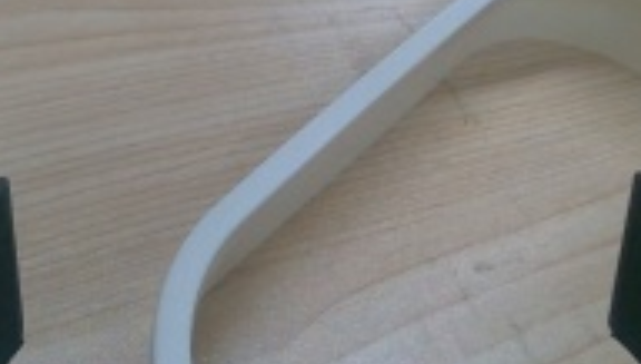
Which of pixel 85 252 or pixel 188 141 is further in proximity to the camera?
pixel 188 141

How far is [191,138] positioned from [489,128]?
0.079 m

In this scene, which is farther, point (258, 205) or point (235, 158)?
point (235, 158)

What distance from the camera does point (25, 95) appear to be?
7.05 inches

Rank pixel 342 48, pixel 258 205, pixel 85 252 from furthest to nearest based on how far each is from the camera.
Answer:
pixel 342 48 > pixel 85 252 > pixel 258 205

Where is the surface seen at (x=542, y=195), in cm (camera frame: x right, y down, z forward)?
(5.4, 0.3, 18.8)

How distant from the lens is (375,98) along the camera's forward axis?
0.156m

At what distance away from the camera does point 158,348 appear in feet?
0.372

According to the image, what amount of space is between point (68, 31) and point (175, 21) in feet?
0.099

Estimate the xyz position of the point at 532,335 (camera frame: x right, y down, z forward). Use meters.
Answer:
(0.045, 0.033, 0.164)

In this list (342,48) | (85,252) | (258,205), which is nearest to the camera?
(258,205)

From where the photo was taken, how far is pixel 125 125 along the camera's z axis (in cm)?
17.9

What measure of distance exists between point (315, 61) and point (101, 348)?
0.099 metres

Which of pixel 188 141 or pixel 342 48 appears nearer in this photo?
pixel 188 141

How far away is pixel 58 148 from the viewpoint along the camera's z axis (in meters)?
0.172

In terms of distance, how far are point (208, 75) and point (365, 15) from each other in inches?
2.11

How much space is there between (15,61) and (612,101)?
0.540 feet

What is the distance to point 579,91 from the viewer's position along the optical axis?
212mm

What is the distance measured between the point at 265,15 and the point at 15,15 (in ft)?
0.234

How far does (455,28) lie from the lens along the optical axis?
17.2cm

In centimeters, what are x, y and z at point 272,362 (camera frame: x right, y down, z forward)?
(-1.0, 3.7, 15.0)

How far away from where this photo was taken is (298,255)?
0.166 m

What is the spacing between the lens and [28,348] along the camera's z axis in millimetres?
142
